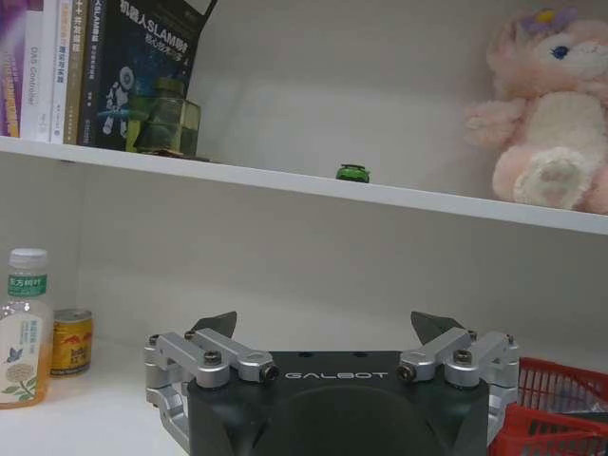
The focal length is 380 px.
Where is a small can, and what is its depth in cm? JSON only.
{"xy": [72, 330], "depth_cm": 55.4}
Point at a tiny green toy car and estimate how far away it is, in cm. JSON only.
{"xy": [355, 173], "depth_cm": 43.4}
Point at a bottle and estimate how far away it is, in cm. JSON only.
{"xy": [26, 313], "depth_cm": 46.8}
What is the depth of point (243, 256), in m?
0.653
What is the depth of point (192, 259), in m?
0.667
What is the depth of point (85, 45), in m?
0.467
